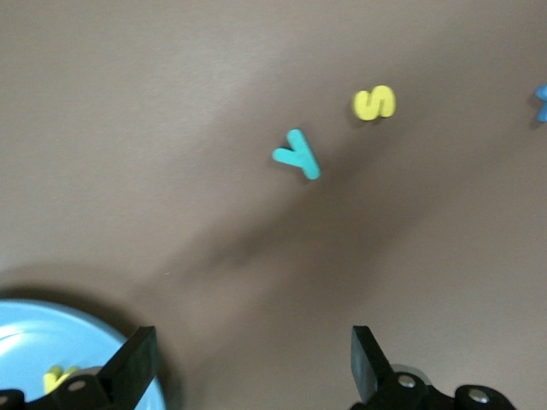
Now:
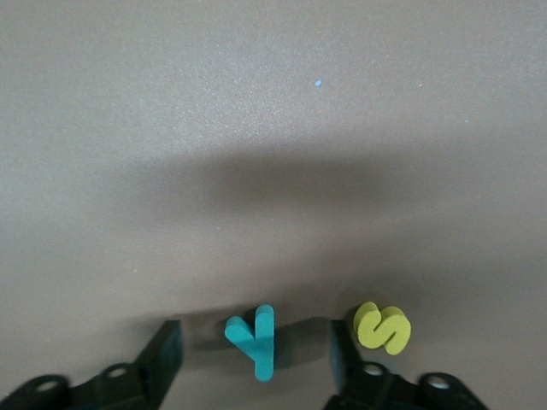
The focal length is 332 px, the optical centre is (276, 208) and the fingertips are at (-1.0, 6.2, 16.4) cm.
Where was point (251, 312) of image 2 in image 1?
[284, 139]
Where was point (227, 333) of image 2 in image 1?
[276, 157]
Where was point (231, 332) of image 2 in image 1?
[277, 156]
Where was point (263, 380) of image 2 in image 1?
[314, 178]
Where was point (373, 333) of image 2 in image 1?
[368, 107]
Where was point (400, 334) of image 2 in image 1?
[387, 99]
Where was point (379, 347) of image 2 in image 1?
[376, 117]
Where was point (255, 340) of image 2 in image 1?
[295, 152]
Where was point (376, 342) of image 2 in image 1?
[373, 114]
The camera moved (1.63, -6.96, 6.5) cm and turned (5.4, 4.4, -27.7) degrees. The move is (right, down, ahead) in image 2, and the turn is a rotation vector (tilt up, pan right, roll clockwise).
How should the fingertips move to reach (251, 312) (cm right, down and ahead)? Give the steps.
Same point in image 1: (284, 139)
Lens distortion: small
Without the rotation = (284, 139) rotated by (-5.4, -4.4, 27.7) degrees = (283, 175)
Disparity in y = 175 - 312 = -137 px
Pixels from centre = 175 - 208 = -33 px
Depth = (focal length × move down - pixels from centre × move ahead) / disparity = (332 × (-6.96) - (-33) × 6.5) / (-137) = (-2310.72 - (-214.5)) / (-137) = -2096.22 / (-137) = 15.3 cm
Right of the camera = (x - centre x) × depth / focal length = (251 - 276) × 15.3 / 332 = -1.2 cm
Down from the camera = (y - centre y) × depth / focal length = (312 - 208) × 15.3 / 332 = 4.8 cm
Offset = (right, down, depth) - fingertips = (-1.2, 4.8, 15.3) - (-1.0, 6.2, 16.4) = (-0.2, -1.4, -1.1) cm
Would closing now pinch that exact spot? maybe
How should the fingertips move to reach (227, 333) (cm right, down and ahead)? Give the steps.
Same point in image 1: (276, 157)
Lens distortion: small
Without the rotation = (276, 157) rotated by (-5.4, -4.4, 27.7) degrees = (268, 187)
Disparity in y = 187 - 333 = -146 px
Pixels from centre = 187 - 208 = -21 px
Depth = (focal length × move down - pixels from centre × move ahead) / disparity = (332 × (-6.96) - (-21) × 6.5) / (-146) = (-2310.72 - (-136.5)) / (-146) = -2174.22 / (-146) = 14.9 cm
Right of the camera = (x - centre x) × depth / focal length = (227 - 276) × 14.9 / 332 = -2.2 cm
Down from the camera = (y - centre y) × depth / focal length = (333 - 208) × 14.9 / 332 = 5.6 cm
Offset = (right, down, depth) - fingertips = (-2.2, 5.6, 14.9) - (-1.0, 6.2, 16.4) = (-1.2, -0.6, -1.5) cm
Would closing now pinch that exact spot? yes
